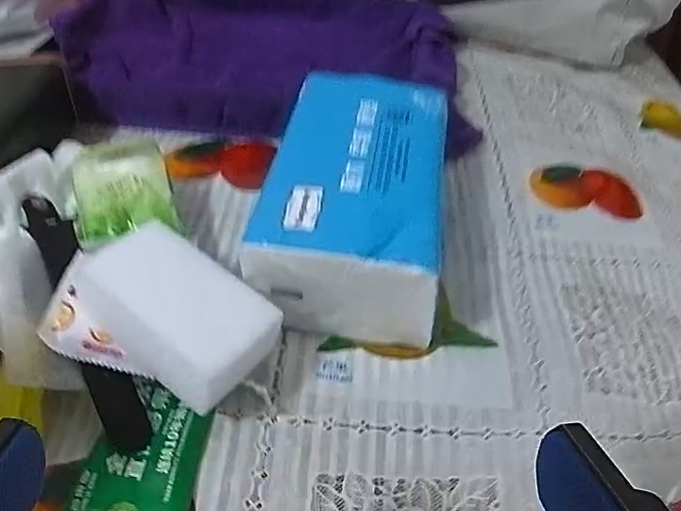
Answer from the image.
[request] From the camera's viewpoint, should the green packet at (128,504) be moved left or right to close the sideways gap to the blue tissue pack at (344,227)?
[reply] right
[request] A list of the two items meant to run from right to left was accidentally written left to right. Which item heads that mistaken list, the blue tissue pack at (344,227) or the white sponge block at (181,316)?
[reply] the white sponge block
